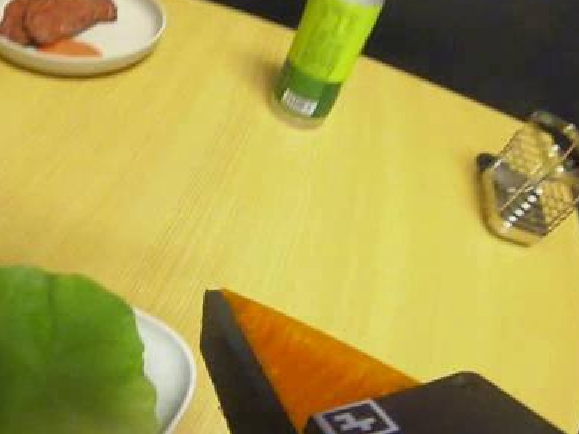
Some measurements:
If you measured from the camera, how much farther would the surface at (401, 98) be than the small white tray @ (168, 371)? 293 millimetres
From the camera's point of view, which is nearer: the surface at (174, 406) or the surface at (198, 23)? the surface at (174, 406)
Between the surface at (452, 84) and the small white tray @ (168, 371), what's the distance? 639 millimetres
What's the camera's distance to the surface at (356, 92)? 525 millimetres
